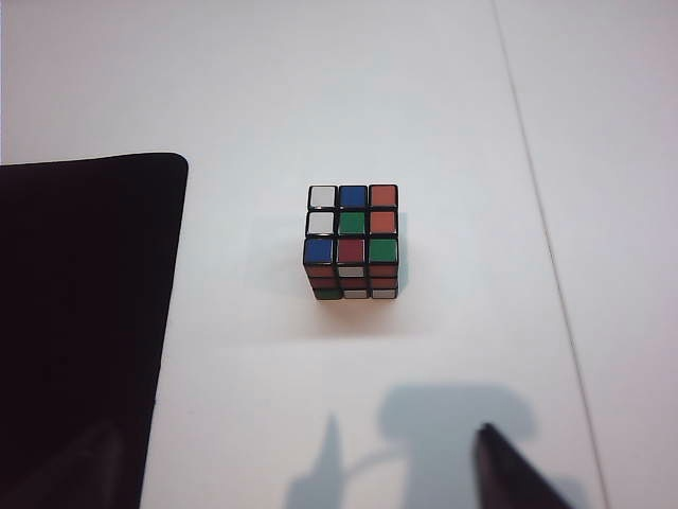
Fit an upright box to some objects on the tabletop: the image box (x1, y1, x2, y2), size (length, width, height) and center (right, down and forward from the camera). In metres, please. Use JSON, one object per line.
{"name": "rubik's cube", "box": [303, 185, 398, 300], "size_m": [0.056, 0.056, 0.061], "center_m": [0.010, -0.004, 0.319]}

